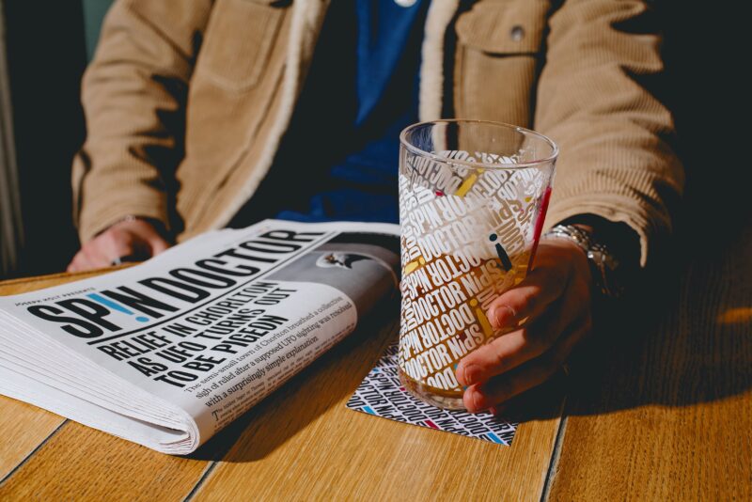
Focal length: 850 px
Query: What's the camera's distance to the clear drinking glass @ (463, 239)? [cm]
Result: 43.3 cm
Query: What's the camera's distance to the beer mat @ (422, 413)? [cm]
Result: 46.1 cm
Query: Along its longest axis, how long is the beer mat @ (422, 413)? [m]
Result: 0.088 m
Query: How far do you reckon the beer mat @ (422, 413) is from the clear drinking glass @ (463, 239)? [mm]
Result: 100 mm
